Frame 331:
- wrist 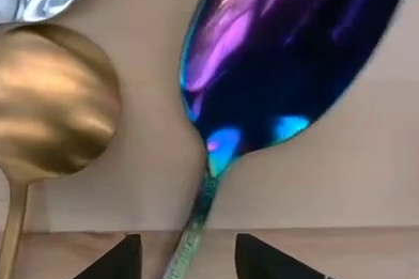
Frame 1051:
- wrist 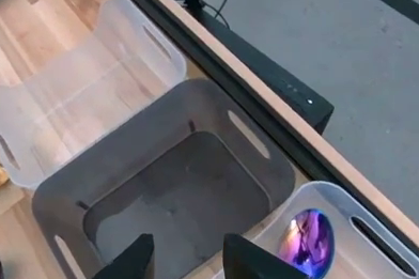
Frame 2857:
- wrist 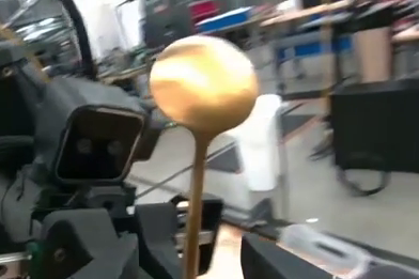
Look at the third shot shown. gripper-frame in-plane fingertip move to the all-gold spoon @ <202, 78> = Right 0.3 centimeters and up 4.8 centimeters
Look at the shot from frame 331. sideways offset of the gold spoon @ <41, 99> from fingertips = Left 4.2 centimeters
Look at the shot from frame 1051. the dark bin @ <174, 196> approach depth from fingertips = 24.2 centimeters
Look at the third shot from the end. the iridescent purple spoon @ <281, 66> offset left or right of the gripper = Right 2.0 centimeters
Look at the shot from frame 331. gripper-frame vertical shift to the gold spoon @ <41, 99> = Up 4.5 centimeters
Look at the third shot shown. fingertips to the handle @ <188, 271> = 2.6 centimeters
